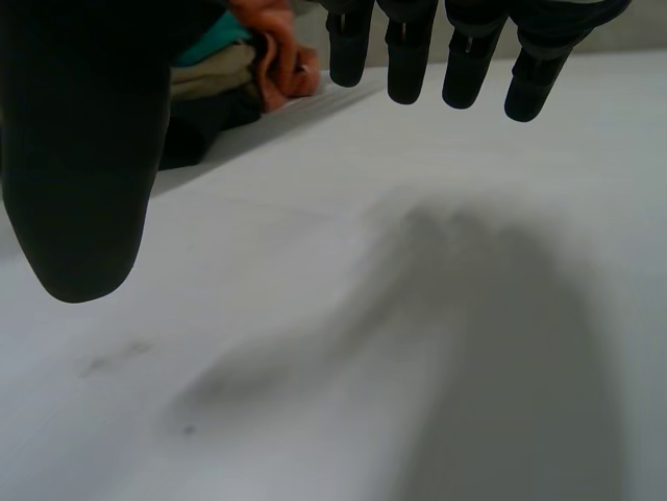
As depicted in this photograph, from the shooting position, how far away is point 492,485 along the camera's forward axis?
0.373 ft
